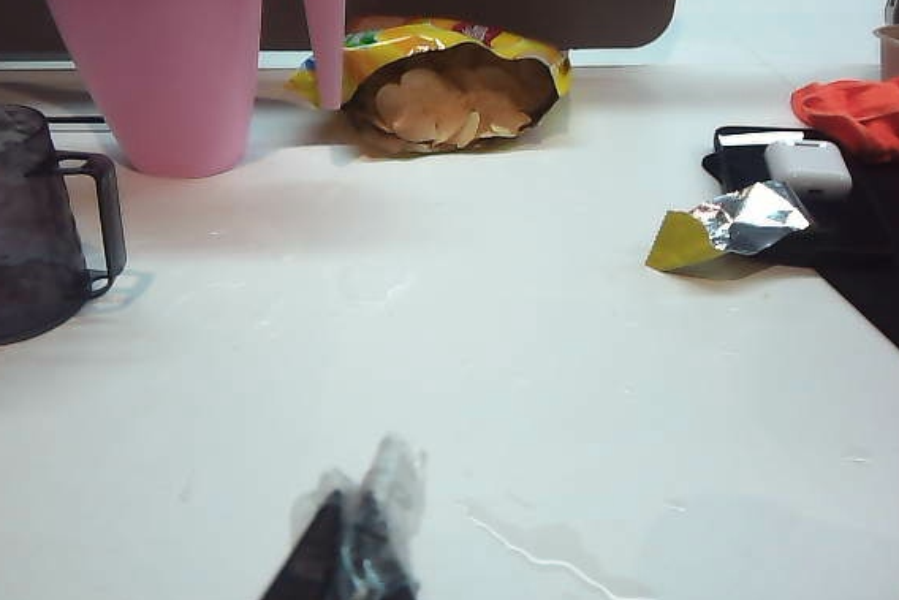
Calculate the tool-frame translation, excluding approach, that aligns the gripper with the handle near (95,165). Left: 15.5 cm; down: 7.8 cm.
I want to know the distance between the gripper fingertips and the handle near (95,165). Roughly 30.6 cm.
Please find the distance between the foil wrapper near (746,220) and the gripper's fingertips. Roughly 35.6 cm.
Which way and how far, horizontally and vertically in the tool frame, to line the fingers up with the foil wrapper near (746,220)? Right: 18.2 cm; down: 12.3 cm.
